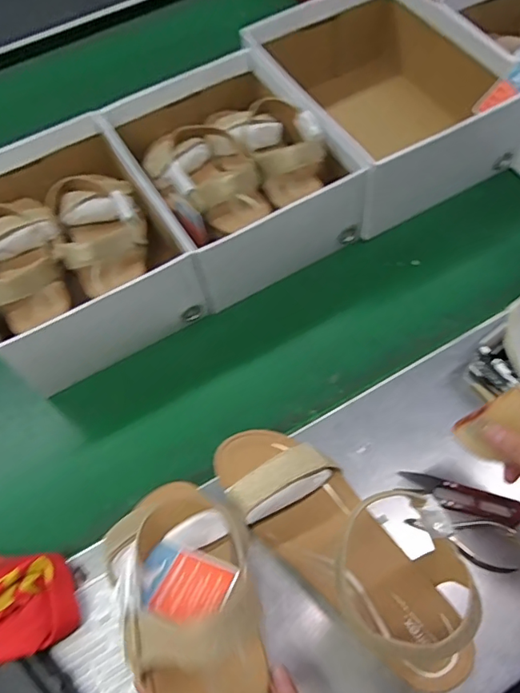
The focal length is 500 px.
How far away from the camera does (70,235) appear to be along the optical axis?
0.657m

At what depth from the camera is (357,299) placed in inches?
24.55

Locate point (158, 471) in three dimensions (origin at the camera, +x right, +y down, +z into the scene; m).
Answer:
(-0.105, 0.133, 0.520)

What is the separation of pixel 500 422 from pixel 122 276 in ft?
1.314

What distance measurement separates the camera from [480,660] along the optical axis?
0.385 meters

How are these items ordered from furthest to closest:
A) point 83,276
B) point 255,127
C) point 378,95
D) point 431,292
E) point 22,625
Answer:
point 378,95, point 255,127, point 431,292, point 83,276, point 22,625

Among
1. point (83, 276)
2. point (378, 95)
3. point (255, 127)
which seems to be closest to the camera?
point (83, 276)

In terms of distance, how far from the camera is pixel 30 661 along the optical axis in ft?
1.305

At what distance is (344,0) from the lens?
769 millimetres

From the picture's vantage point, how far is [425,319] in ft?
1.953

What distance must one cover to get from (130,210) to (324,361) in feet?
0.844

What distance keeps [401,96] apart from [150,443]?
0.613 meters

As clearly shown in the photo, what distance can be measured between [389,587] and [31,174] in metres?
0.627

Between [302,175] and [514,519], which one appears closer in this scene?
[514,519]

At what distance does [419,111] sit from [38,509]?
73.3 cm

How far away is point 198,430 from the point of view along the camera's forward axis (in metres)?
0.535

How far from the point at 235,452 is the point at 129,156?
37.4 centimetres

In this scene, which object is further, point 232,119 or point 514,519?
point 232,119

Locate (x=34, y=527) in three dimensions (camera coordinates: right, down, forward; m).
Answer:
(-0.223, 0.181, 0.488)

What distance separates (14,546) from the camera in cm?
47.7

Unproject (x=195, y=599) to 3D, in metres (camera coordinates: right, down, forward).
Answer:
(-0.040, 0.156, 0.291)

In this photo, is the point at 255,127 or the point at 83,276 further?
the point at 255,127

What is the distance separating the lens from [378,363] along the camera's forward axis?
566 mm
